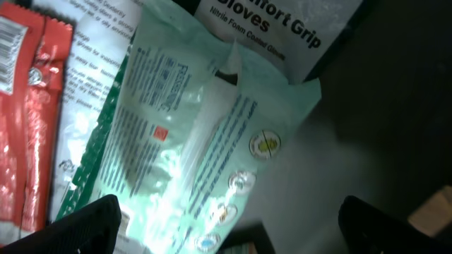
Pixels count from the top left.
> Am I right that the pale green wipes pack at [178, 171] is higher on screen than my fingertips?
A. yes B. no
A
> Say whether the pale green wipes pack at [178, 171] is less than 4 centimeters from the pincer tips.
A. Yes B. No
A
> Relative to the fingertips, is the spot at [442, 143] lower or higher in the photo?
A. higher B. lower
A
